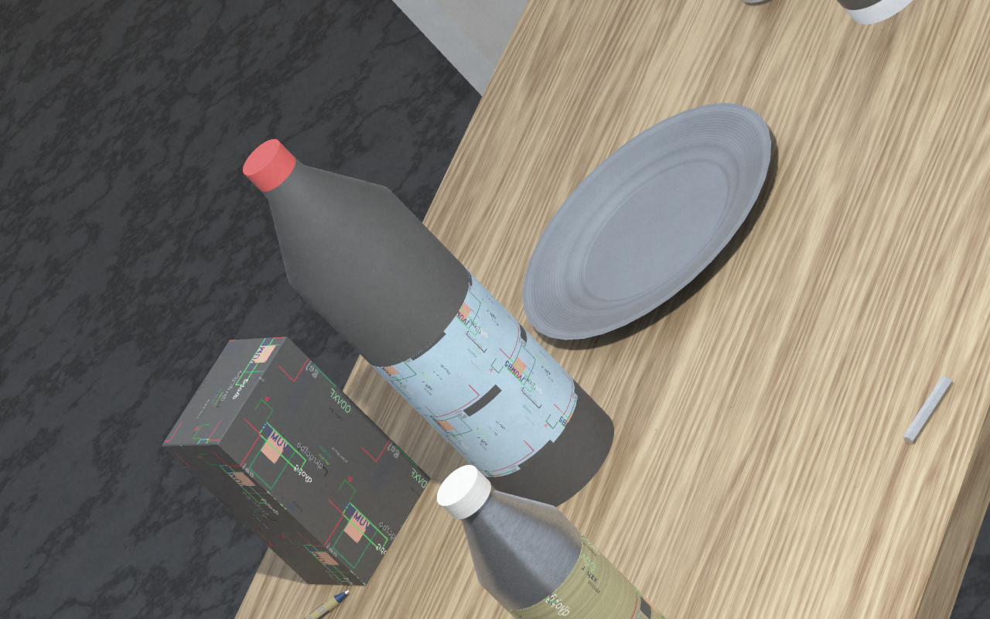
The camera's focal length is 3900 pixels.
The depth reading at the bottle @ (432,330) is 249 cm.
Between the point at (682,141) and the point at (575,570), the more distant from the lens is the point at (682,141).
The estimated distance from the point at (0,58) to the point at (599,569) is 408 cm.
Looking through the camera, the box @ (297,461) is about 262 cm away.
